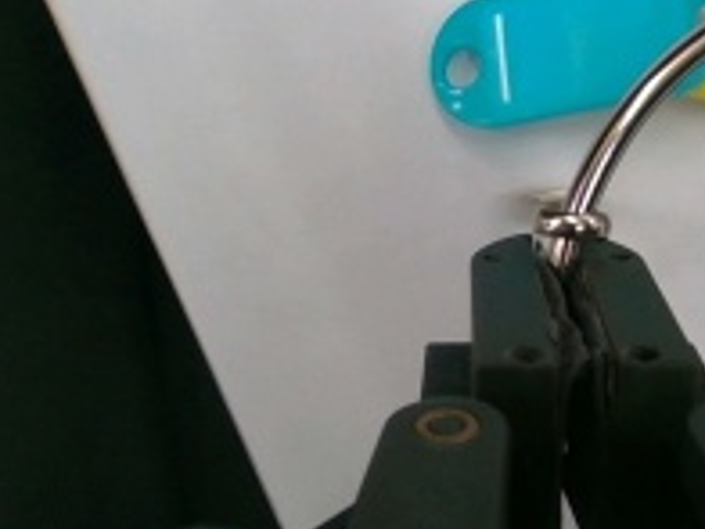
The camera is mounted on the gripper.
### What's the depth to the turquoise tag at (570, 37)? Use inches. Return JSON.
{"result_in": 4.7}

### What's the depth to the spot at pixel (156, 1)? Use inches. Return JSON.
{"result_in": 6.0}

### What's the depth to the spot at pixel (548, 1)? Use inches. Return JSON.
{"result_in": 4.7}

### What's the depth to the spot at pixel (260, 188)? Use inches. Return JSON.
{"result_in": 5.9}

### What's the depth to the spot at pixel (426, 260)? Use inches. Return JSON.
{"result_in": 5.5}

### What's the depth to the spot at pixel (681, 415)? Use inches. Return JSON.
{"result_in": 2.9}

